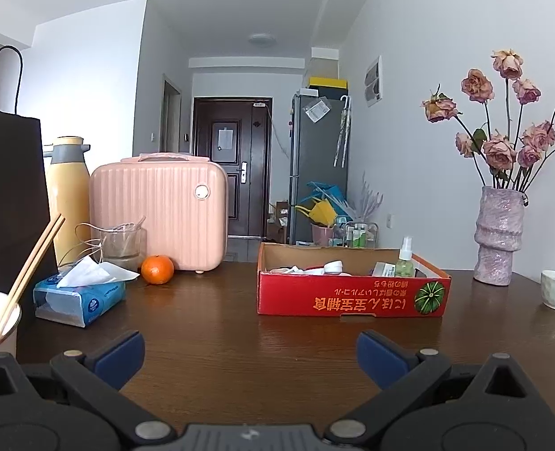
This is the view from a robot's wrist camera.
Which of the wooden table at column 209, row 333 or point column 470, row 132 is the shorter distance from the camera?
the wooden table at column 209, row 333
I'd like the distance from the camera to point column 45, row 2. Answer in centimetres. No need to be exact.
204 centimetres
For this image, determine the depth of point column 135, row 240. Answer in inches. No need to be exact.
25 inches
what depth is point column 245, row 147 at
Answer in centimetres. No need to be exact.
483 centimetres
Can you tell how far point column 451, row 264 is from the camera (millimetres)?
1297 millimetres
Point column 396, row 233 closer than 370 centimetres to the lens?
yes
